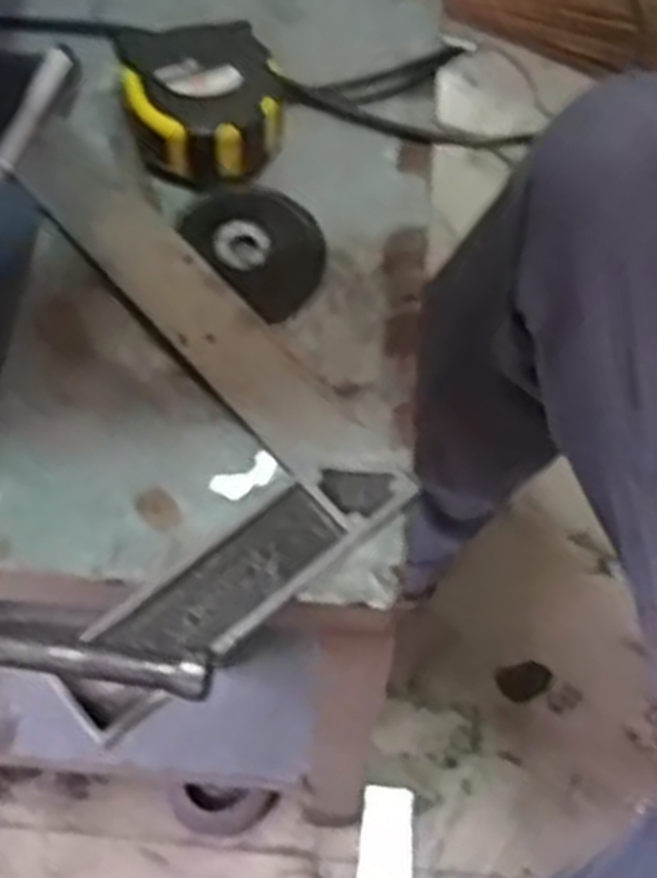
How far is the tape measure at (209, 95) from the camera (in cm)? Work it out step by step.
Edge pixels: (120, 96), (285, 96)
True span ≈ 9.0 cm
Span in the image = 285 - 120 = 165 px
Focal length ≈ 1200 px
Depth = focal length × true span / span in the image = 1200 × 9.0 / 165 = 65.5 cm
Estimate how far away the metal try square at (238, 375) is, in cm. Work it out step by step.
Edge pixels: (24, 146), (400, 518)
True span ≈ 25.8 cm
Span in the image = √((400 - 24)² + (518 - 146)²) = 529 px
Depth = focal length × true span / span in the image = 1200 × 25.8 / 529 = 58.5 cm
